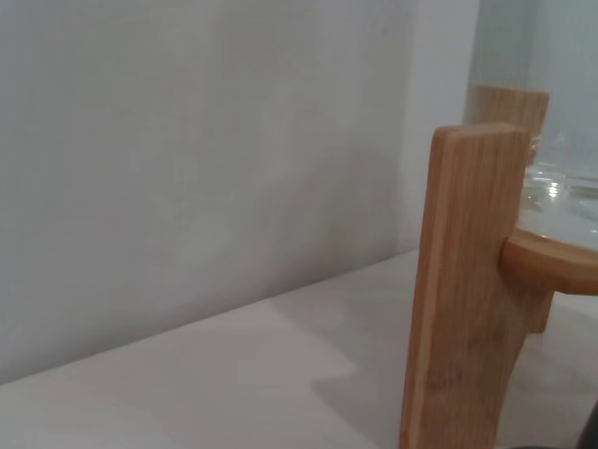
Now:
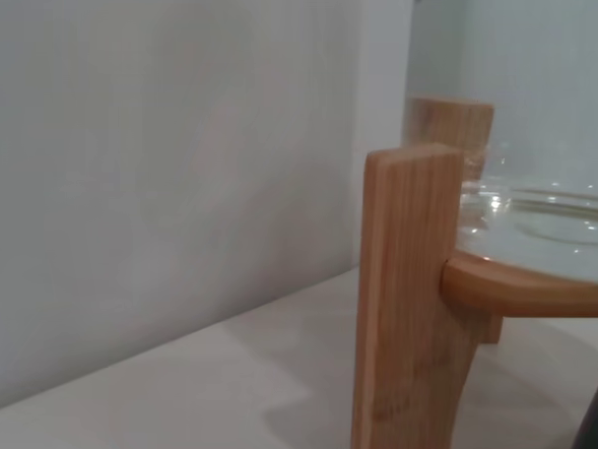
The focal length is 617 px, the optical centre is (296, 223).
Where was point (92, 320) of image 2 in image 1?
[150, 288]
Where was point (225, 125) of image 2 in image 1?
[283, 107]
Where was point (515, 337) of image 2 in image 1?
[560, 329]
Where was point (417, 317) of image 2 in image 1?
[475, 291]
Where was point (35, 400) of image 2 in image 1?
[95, 360]
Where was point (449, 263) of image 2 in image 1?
[509, 240]
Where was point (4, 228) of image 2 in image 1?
[76, 194]
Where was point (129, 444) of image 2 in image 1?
[185, 404]
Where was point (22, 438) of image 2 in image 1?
[85, 393]
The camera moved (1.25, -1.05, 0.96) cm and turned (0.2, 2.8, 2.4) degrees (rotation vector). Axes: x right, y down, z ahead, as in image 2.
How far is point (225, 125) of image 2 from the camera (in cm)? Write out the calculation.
In image 1: (283, 107)
Lens distortion: small
Corrected for the turn = (283, 107) rotated by (-0.2, -2.8, -2.4) degrees = (248, 110)
Shift in x = 248 - 225 = 23 px
Pixels from centre = 248 - 296 = -48 px
Depth = (focal length × move right - pixels from centre × move ahead) / shift = (617 × 1.25 - (-48) × 0.96) / 23 = (771.25 - (-46.08)) / 23 = 817.33 / 23 = 35.5 cm
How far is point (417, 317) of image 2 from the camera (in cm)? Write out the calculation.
In image 1: (475, 291)
Lens distortion: small
Corrected for the turn = (475, 291) rotated by (-0.2, -2.8, -2.4) degrees = (445, 285)
Shift in y = 285 - 317 = -32 px
Pixels from centre = 285 - 223 = 62 px
Depth = (focal length × move down - pixels from centre × move ahead) / shift = (617 × (-1.05) - 62 × 0.96) / (-32) = (-647.85 - 59.52) / (-32) = -707.37 / (-32) = 22.1 cm
